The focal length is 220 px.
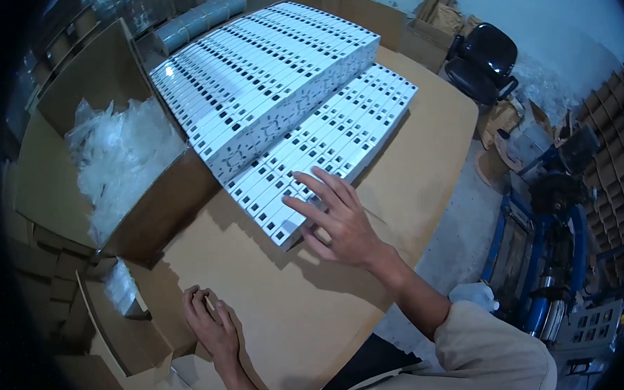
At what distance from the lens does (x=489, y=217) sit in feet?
3.778

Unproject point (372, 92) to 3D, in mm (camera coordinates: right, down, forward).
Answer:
(141, -245, 464)

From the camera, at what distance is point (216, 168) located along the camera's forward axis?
0.318m

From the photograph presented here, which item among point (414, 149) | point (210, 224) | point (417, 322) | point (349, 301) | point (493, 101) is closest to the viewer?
point (417, 322)

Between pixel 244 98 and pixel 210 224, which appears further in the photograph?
pixel 210 224

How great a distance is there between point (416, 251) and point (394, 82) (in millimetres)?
425

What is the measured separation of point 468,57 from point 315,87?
72.85 inches

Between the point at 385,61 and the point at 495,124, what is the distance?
1380 mm

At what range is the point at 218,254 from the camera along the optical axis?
0.399 meters

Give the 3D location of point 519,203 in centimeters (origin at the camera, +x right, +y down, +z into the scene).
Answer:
(167.0, 11.8, 115.0)

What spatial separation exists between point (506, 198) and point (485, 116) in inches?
28.38

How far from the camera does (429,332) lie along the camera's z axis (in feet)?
0.962

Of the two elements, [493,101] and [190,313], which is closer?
[190,313]

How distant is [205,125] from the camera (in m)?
0.307

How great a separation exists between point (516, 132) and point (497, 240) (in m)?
0.870

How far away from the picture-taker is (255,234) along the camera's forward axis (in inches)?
16.53

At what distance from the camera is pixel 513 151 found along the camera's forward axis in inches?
40.04

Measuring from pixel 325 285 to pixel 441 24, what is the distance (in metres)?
2.805

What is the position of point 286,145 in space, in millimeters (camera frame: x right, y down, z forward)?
(-48, -93, 402)

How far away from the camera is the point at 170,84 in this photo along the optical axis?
34.4 cm

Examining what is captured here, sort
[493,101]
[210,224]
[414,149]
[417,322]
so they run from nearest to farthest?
[417,322]
[210,224]
[414,149]
[493,101]

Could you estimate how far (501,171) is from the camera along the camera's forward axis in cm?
126.3

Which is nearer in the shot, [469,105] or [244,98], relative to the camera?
[244,98]
